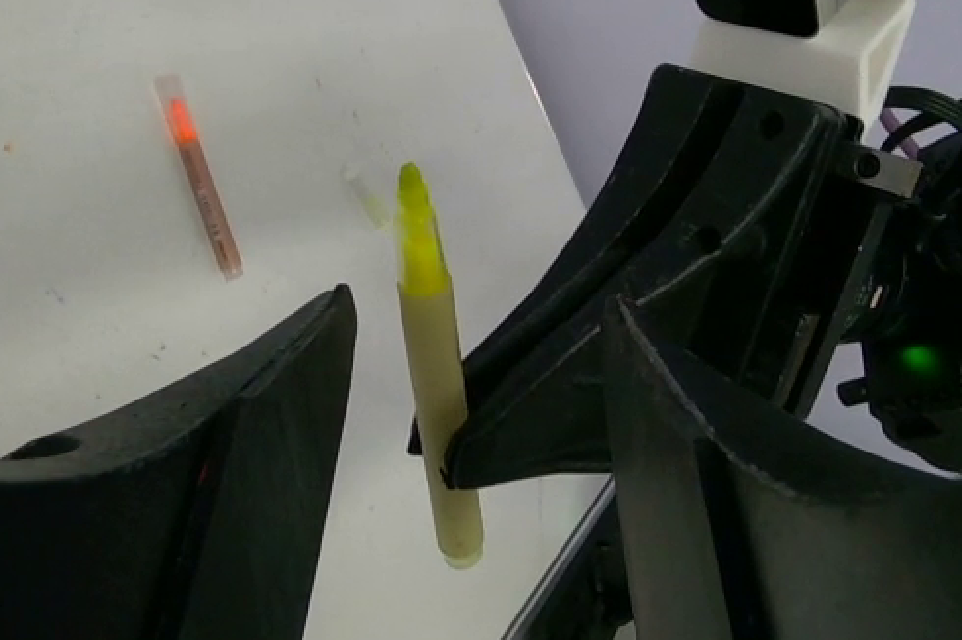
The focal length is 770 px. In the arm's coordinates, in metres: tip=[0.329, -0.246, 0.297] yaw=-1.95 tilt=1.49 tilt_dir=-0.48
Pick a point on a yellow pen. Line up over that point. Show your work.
Yellow pen: pixel (425, 291)
Spot straight below the gripper: (444, 321)
Error right in the image ≈ -0.010 m
Error up in the image ≈ 0.001 m
Image right, in the arm's axes = (cos(yaw), sin(yaw)) = (cos(-1.95), sin(-1.95)) = (-0.370, -0.929)
Image up, in the arm's axes = (-sin(yaw), cos(yaw)) = (0.929, -0.370)
Move = error right * image right + error up * image up = -0.010 * (-0.370, -0.929) + 0.001 * (0.929, -0.370) = (0.005, 0.009) m
Goal = tip + move = (0.329, -0.246) + (0.005, 0.009) = (0.334, -0.237) m
Distance to move = sqrt(0.005^2 + 0.009^2) = 0.010 m
Lined up already (within 0.02 m)? 0.010 < 0.02, so yes
